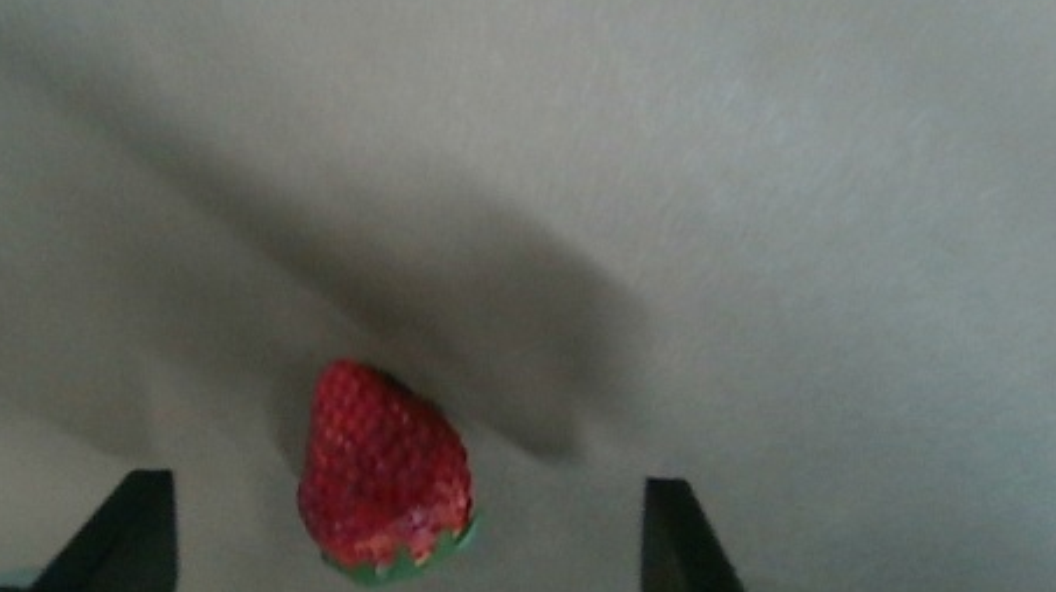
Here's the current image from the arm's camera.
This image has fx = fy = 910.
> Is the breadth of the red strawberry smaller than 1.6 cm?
no
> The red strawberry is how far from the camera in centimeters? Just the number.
15.4
